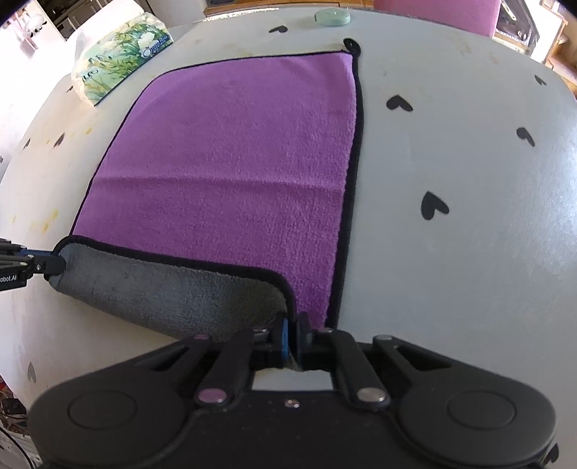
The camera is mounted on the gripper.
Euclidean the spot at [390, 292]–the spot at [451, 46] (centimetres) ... 35.7
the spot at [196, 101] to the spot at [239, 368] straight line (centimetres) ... 28.4
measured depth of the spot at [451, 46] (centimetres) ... 26.0
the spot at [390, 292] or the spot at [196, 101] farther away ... spot at [196, 101]
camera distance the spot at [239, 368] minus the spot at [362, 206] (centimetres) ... -13.0
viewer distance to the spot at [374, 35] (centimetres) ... 27.8
